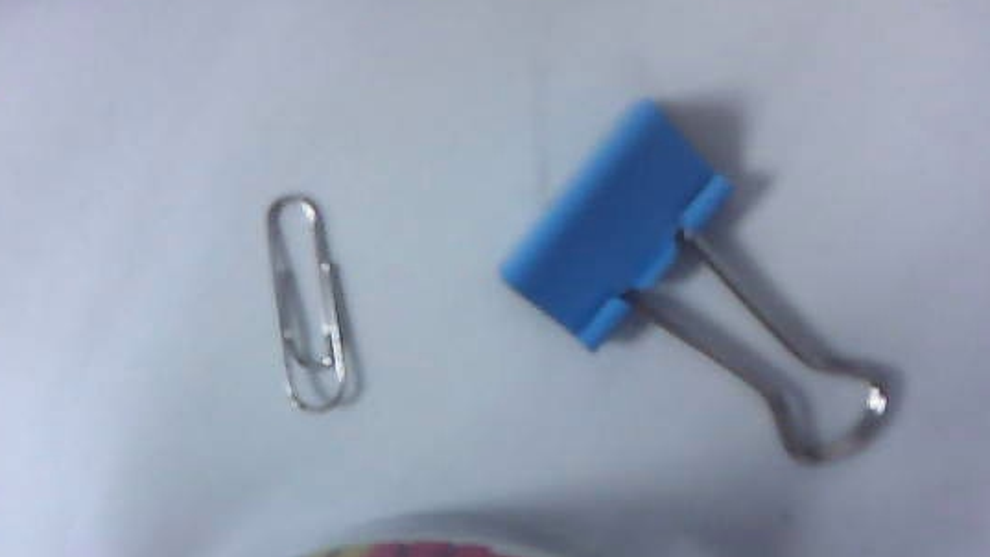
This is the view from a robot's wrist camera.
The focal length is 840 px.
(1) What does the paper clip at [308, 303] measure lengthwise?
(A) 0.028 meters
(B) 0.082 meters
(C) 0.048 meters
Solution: (A)
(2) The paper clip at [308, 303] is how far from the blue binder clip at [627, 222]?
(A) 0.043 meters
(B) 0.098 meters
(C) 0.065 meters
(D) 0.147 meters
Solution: (A)
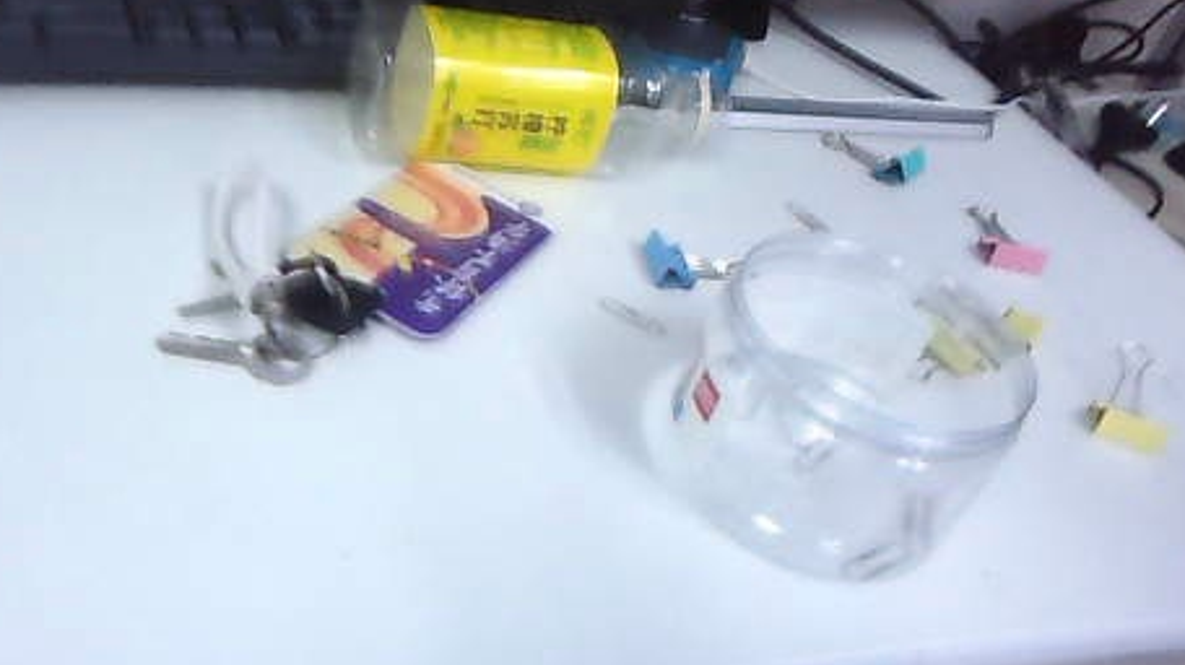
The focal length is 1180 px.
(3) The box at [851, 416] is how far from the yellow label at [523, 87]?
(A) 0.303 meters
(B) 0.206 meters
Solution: (B)
